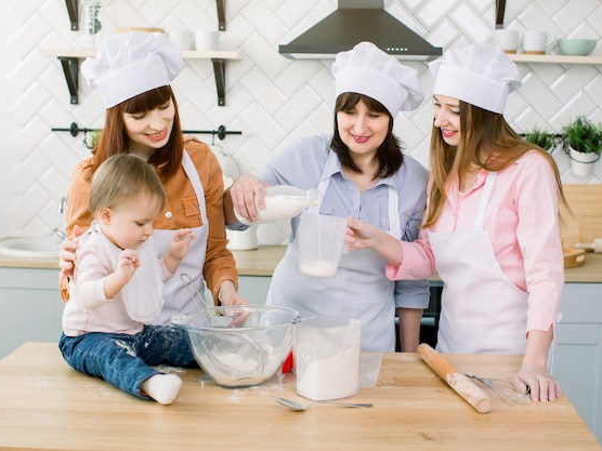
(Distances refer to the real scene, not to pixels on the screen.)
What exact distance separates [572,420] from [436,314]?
1630mm

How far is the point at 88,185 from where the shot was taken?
1.94 metres

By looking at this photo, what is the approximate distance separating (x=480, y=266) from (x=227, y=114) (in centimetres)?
195

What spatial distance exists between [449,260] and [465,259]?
53 millimetres

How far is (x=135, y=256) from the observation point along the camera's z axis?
5.21 ft

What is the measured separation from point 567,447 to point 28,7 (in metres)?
3.14

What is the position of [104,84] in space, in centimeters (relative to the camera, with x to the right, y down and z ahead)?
(-46, -33, 194)

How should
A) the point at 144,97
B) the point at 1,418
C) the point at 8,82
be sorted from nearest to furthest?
the point at 1,418, the point at 144,97, the point at 8,82

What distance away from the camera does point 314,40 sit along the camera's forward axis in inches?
127

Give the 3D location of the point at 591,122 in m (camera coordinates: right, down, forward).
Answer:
(1.29, -0.46, 3.67)

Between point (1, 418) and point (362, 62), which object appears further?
point (362, 62)

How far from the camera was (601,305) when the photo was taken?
10.3 feet

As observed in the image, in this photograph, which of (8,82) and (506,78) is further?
(8,82)

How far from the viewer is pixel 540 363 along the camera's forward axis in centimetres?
175

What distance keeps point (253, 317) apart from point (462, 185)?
0.66 m

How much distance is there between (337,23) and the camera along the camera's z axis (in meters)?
3.35

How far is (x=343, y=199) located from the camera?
225 centimetres

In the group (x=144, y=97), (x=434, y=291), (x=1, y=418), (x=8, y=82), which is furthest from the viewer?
(x=8, y=82)

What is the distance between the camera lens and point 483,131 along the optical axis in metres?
2.06

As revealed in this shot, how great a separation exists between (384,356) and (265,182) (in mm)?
646

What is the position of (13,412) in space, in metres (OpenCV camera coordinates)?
(-0.53, 0.35, 1.54)

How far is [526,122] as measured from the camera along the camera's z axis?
367 cm

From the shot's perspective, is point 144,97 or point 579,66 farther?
point 579,66
